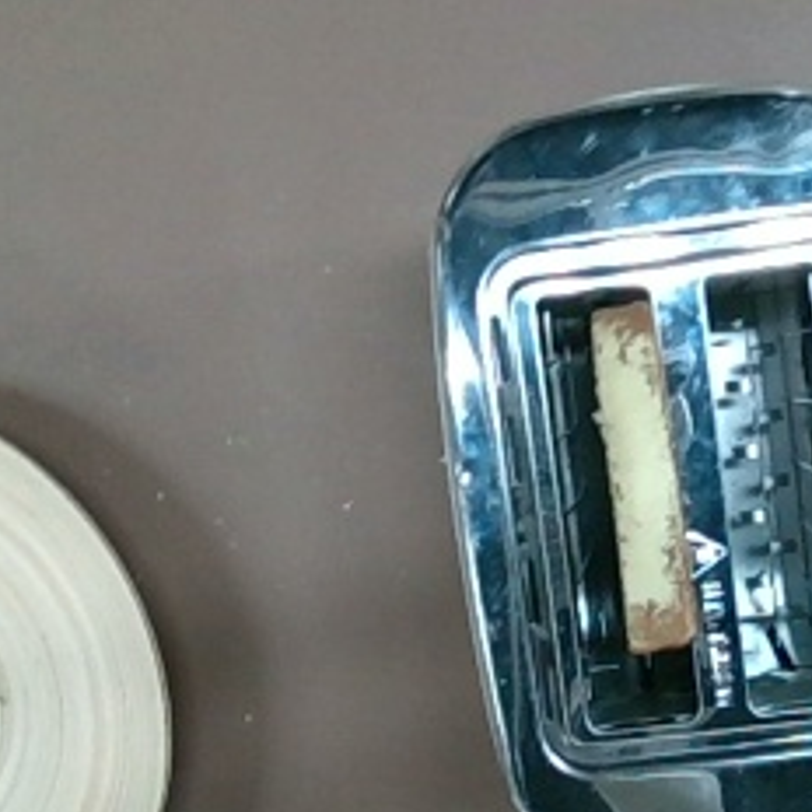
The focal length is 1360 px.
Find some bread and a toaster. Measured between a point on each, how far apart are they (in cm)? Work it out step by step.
Bread: pixel (645, 502), depth ≈ 43.7 cm
Toaster: pixel (680, 194), depth ≈ 41.1 cm
Difference in the image plane ≈ 9.3 cm
Depth difference = 43.7 − 41.1 = 2.6 cm
Straight-line distance = √(difference in the image plane² + depth difference²) = √(9.3² + 2.6²) = 9.7 cm
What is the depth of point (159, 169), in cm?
59.1
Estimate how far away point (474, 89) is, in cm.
57.8
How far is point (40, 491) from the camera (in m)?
0.584
